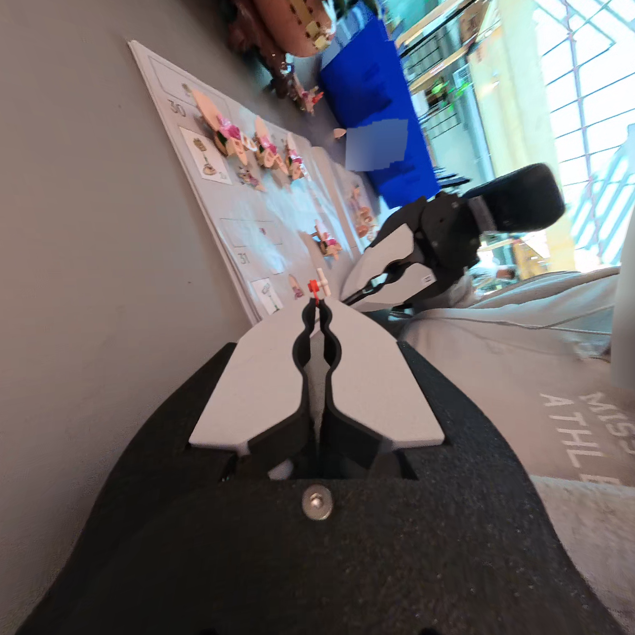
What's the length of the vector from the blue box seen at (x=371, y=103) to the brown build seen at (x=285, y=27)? 25.1 centimetres
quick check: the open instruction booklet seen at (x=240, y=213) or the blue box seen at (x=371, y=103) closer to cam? the open instruction booklet
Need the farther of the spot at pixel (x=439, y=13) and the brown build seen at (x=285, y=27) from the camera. the spot at pixel (x=439, y=13)
